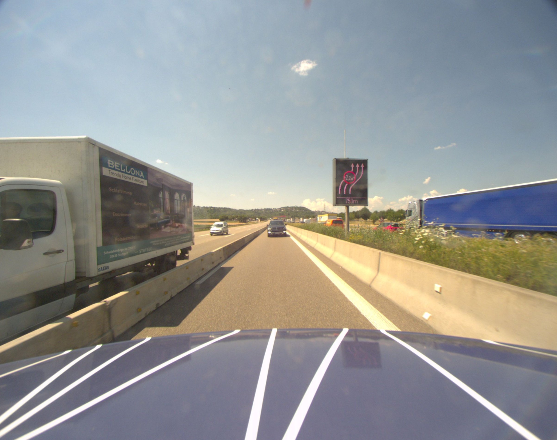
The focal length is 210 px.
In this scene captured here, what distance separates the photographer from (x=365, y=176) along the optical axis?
36.3 feet

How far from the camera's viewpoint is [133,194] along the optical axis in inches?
173

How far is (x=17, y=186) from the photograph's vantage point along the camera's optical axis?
3435mm

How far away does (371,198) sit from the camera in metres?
10.9

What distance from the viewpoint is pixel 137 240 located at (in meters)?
4.45

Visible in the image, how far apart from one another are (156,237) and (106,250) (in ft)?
4.97

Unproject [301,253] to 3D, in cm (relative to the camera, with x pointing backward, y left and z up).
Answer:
(-1074, -117, -172)

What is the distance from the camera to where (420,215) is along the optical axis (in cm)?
2139

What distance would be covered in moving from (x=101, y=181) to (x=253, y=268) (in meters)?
5.20

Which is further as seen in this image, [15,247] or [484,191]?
[484,191]

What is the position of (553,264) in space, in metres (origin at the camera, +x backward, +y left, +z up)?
(-3.07, -3.95, -0.65)

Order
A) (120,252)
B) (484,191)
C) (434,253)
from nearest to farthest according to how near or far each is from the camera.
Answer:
(120,252) < (434,253) < (484,191)

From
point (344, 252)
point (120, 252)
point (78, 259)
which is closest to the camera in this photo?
point (78, 259)

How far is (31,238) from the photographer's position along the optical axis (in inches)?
111

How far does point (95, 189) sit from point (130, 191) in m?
0.90

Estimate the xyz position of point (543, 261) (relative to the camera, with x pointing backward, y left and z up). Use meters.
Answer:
(-3.13, -3.88, -0.61)

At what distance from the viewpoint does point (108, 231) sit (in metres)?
3.67

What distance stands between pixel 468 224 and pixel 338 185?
1243cm

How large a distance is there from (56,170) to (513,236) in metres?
20.5

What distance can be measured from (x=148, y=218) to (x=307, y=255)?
6.96 m

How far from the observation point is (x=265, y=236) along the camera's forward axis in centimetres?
2391

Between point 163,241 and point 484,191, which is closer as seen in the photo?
point 163,241

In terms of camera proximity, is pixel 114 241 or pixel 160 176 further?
pixel 160 176
